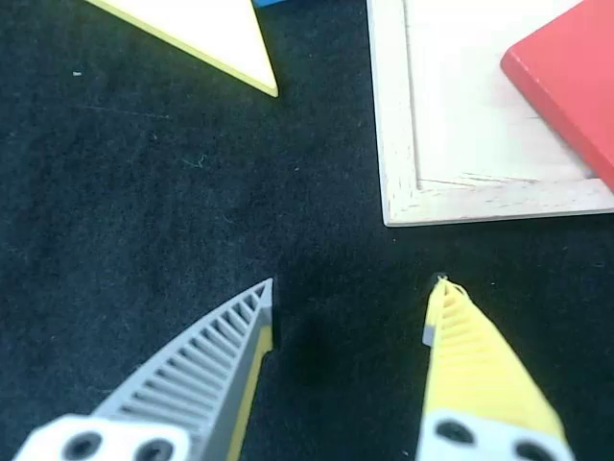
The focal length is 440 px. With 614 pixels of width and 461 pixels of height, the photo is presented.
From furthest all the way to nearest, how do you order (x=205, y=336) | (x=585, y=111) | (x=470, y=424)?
(x=585, y=111), (x=205, y=336), (x=470, y=424)

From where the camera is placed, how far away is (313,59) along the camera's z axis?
144 mm

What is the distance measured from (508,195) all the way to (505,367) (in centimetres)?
6.4

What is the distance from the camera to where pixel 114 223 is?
13.8 centimetres

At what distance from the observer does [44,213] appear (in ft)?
0.454

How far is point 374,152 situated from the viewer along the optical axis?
0.140 m

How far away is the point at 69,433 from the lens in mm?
72

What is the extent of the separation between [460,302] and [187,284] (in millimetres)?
80

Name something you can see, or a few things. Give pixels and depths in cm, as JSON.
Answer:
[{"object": "bare black table", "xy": [145, 192], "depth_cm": 13.9}, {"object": "wooden tray", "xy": [393, 115], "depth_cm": 13.9}]

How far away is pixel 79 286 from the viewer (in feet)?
0.446

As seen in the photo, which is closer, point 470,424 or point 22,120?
point 470,424

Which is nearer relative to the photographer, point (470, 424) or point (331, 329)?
point (470, 424)

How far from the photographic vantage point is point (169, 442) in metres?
0.071

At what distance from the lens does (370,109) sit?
14.2cm

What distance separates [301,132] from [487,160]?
0.060m

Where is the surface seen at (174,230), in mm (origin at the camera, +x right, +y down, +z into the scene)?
(-39, 2, 138)

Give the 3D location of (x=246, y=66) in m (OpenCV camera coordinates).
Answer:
(-0.016, -0.050, 0.139)

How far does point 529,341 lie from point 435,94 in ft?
0.270
